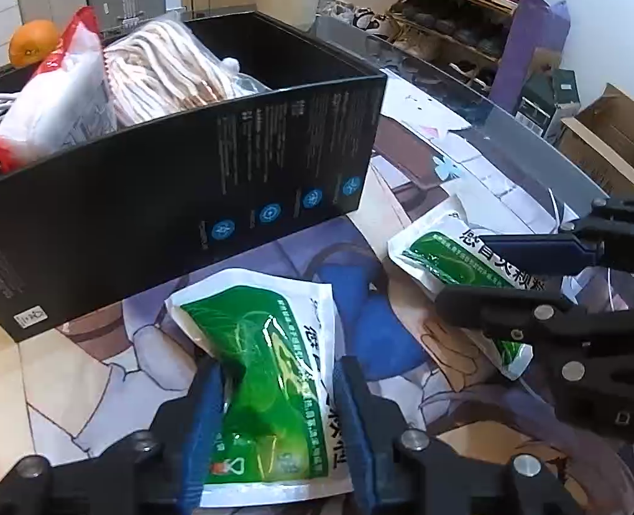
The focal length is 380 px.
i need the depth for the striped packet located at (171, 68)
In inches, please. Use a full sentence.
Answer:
From the viewpoint of this photo, the striped packet located at (171, 68) is 6.0 in away.
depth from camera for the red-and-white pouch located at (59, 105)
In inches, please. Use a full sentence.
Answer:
The red-and-white pouch located at (59, 105) lies at roughly 3.6 in from the camera.
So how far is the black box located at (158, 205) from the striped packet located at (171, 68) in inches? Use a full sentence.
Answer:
The black box located at (158, 205) and the striped packet located at (171, 68) are 3.1 in apart.
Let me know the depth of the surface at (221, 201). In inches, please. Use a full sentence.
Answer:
Judging by eye, the surface at (221, 201) is 5.5 in from the camera.
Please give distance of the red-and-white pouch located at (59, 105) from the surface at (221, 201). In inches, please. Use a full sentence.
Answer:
Going straight from the red-and-white pouch located at (59, 105) to the surface at (221, 201) covers 2.7 in.
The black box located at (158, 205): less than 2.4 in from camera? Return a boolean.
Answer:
false
